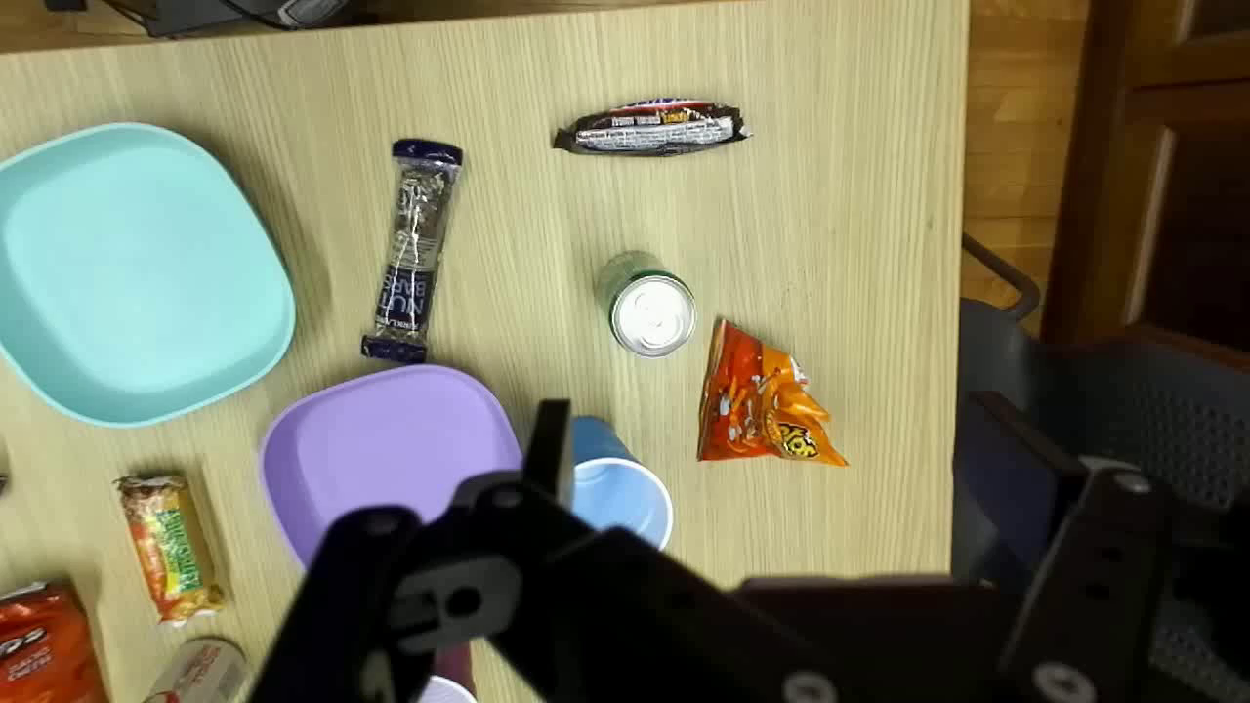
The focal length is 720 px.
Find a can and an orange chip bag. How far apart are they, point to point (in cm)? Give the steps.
Can: at (645, 296), depth ≈ 43.7 cm
Orange chip bag: at (762, 416), depth ≈ 54.5 cm
Difference across the image ≈ 12.4 cm
Depth difference = 54.5 - 43.7 = 10.8 cm
Total distance = sqrt(difference across the image^2 + depth difference^2) = sqrt(12.4^2 + 10.8^2) = 16.4 cm
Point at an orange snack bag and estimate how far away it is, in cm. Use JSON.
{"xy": [50, 672], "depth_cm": 53.7}
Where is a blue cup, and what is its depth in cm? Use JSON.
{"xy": [622, 499], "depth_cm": 53.6}
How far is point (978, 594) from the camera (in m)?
0.10
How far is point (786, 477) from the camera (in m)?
0.62
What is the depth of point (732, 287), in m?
0.56
